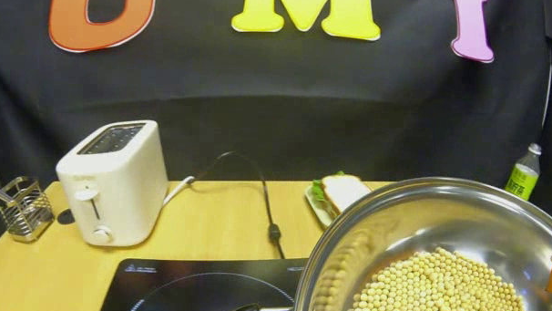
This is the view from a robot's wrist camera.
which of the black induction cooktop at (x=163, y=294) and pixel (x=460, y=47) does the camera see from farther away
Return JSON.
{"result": "pixel (x=460, y=47)"}

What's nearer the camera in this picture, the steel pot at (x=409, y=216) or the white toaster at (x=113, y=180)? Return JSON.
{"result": "steel pot"}

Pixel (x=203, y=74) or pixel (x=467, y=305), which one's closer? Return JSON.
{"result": "pixel (x=467, y=305)"}

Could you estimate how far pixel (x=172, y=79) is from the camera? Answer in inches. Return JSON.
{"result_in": 24.4}

